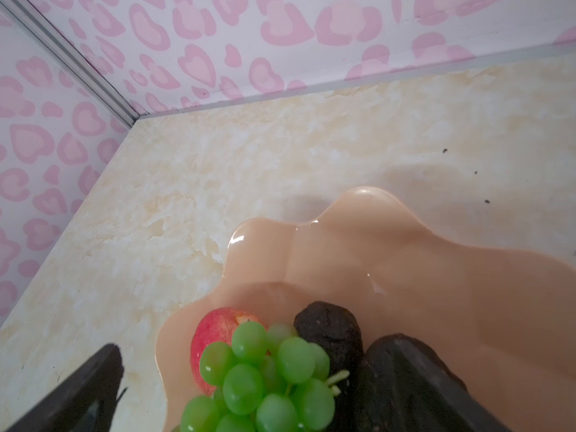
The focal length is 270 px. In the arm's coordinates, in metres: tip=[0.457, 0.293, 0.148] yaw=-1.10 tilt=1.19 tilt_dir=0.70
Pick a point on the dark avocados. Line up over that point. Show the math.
Dark avocados: at (328, 338)
Going straight down, the gripper lands at: (300, 376)
Offset right in the picture ≈ 0.006 m
Offset up in the picture ≈ 0.021 m
Picture right, in the arm's axes = (cos(yaw), sin(yaw)) = (cos(-1.10), sin(-1.10)) = (0.454, -0.891)
Picture up, in the arm's axes = (-sin(yaw), cos(yaw)) = (0.891, 0.454)
Move = offset right · picture right + offset up · picture up = 0.006 · (0.454, -0.891) + 0.021 · (0.891, 0.454) = (0.021, 0.004) m
Target = tip + move = (0.457, 0.293) + (0.021, 0.004) = (0.478, 0.297) m
Length of the move = √(0.021² + 0.004²) = 0.021 m
Lined up before moving (within 0.02 m)? 0.021 ≥ 0.02, so no
